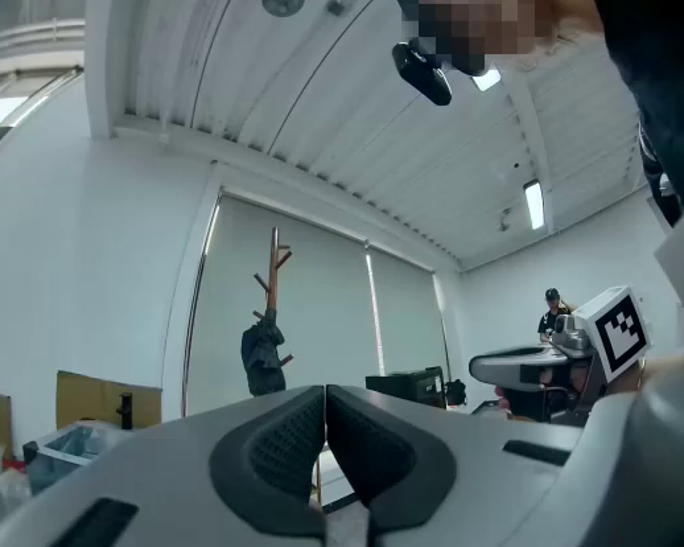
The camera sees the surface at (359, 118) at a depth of 1.560 m.
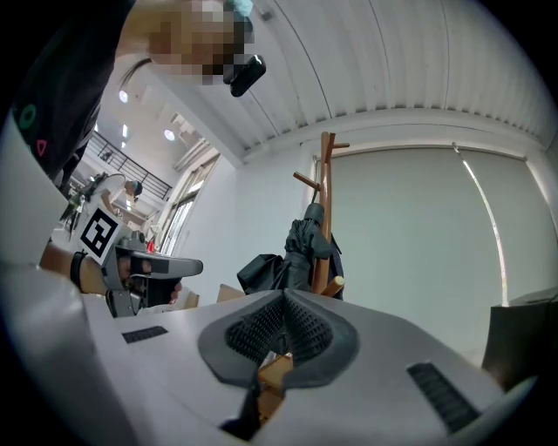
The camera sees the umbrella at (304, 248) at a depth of 0.233 m.
